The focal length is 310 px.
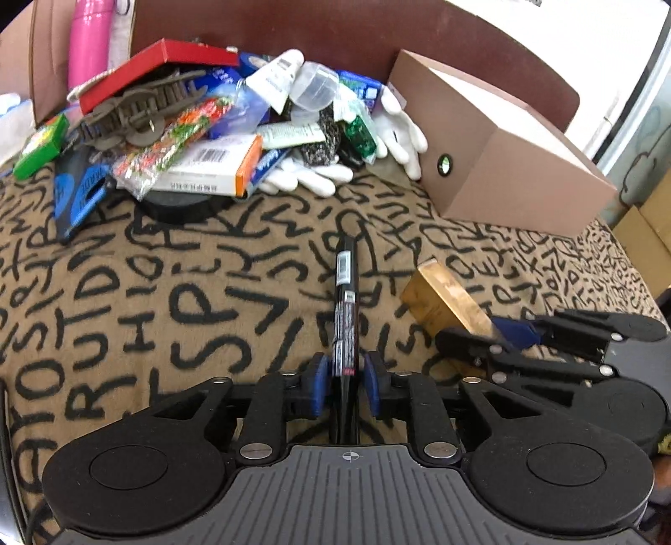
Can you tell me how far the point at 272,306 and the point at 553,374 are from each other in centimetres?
15.4

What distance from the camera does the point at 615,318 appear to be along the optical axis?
0.15 m

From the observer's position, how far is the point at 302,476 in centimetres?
5.2

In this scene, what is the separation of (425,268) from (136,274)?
0.19 m

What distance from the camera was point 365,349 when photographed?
185mm

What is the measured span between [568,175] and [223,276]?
0.38m

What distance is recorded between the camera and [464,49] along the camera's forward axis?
38.4 cm

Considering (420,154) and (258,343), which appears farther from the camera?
(420,154)

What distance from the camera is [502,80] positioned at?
0.43 meters

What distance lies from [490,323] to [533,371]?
0.06 metres

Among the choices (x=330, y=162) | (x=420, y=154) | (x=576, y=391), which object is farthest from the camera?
(x=420, y=154)

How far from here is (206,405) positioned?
3.02 inches

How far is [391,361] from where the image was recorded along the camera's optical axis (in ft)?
0.61

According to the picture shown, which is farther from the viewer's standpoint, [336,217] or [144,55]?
[336,217]

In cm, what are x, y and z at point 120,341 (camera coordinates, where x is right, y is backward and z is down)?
(-12.7, -13.9, 3.2)

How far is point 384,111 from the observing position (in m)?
0.34

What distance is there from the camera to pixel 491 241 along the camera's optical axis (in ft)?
1.04

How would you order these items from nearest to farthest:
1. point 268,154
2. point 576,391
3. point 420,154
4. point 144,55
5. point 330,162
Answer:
point 576,391 < point 144,55 < point 268,154 < point 330,162 < point 420,154

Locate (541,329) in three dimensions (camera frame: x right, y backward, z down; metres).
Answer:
(0.124, -0.171, 0.029)

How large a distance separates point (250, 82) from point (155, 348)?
22.9 cm

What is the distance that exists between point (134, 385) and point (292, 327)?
9.7 centimetres

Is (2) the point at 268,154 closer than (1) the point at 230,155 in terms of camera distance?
No

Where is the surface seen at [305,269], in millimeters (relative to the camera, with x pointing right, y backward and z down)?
(-28, -210, -10)
